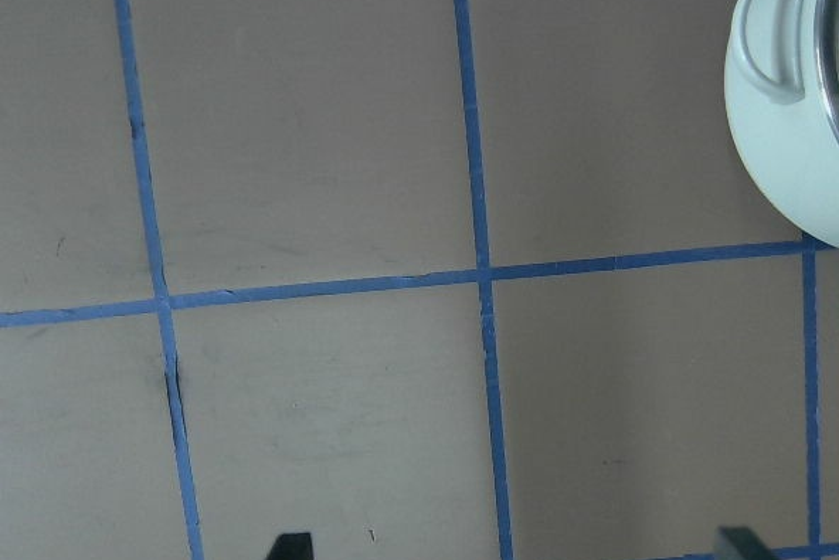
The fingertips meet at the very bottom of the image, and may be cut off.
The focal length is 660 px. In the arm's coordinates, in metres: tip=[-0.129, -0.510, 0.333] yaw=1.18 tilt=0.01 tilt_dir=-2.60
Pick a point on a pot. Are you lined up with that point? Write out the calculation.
Pot: at (829, 165)
Going straight down, the gripper lands at: (477, 342)
Gap right in the image ≈ 0.194 m
Gap up in the image ≈ 0.115 m
Image right, in the arm's axes = (cos(yaw), sin(yaw)) = (cos(1.18), sin(1.18)) = (0.381, 0.925)
Image up, in the arm's axes = (-sin(yaw), cos(yaw)) = (-0.925, 0.381)
Move = gap right × image right + gap up × image up = 0.194 × (0.381, 0.925) + 0.115 × (-0.925, 0.381) = (-0.032, 0.223) m
Goal = tip + move = (-0.129, -0.510) + (-0.032, 0.223) = (-0.161, -0.287) m
Length of the move = √((-0.032)² + 0.223²) = 0.225 m
Lined up (within 0.02 m)? 0.225 ≥ 0.02, so no
